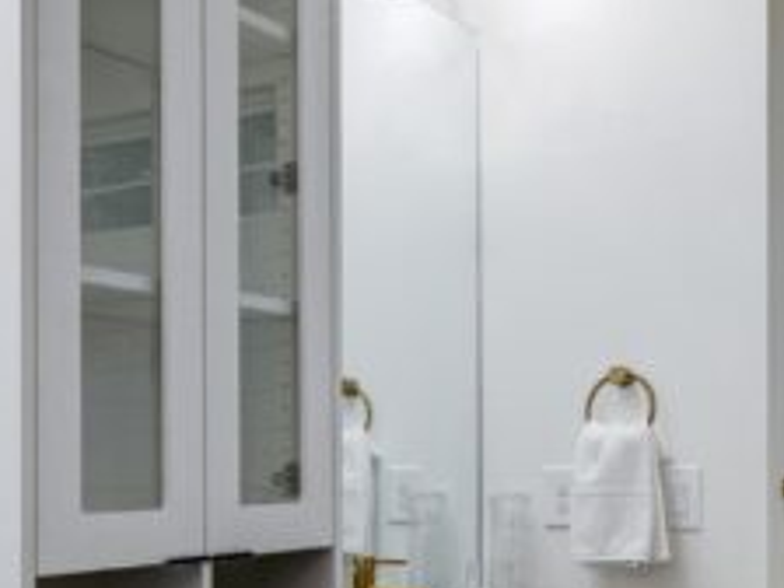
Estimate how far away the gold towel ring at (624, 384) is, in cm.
268.0
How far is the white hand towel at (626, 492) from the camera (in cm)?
259.4
